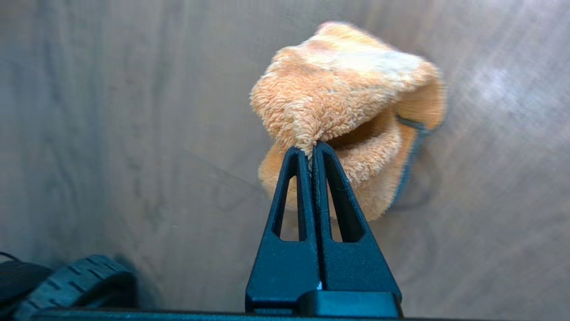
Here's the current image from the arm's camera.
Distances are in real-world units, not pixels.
Q1. Distance, the spot at <360, 23> to the spot at <493, 155>? A rough figure will do.
A1. It's about 145mm.

Q2. Would the spot at <493, 155> be more than 500mm from the camera in this shot?
A2. no

Q3. From this vantage point, how far off is the spot at <360, 23>? A rough figure will do.
A3. Close to 233mm.

